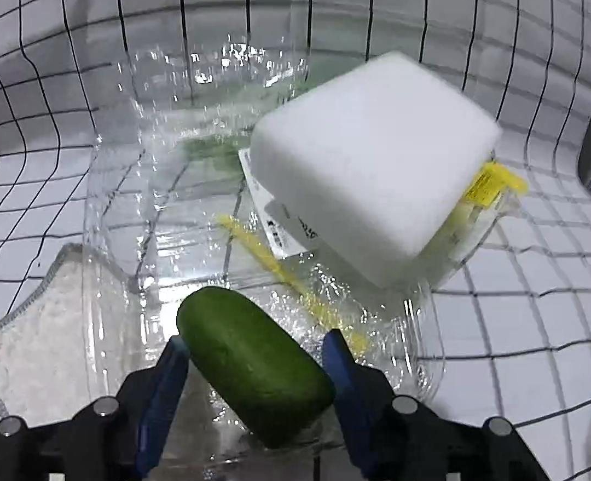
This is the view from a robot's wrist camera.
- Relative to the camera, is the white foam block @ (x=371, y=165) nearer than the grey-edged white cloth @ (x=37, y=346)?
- Yes
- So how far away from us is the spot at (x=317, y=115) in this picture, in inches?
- 4.4 inches
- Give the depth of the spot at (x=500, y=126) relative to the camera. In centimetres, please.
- 27.1 centimetres
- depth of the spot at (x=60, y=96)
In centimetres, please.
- 22.1 centimetres
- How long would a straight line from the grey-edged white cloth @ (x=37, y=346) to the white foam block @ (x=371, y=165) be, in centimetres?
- 17.0 centimetres
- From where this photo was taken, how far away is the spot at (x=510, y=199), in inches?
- 9.6 inches
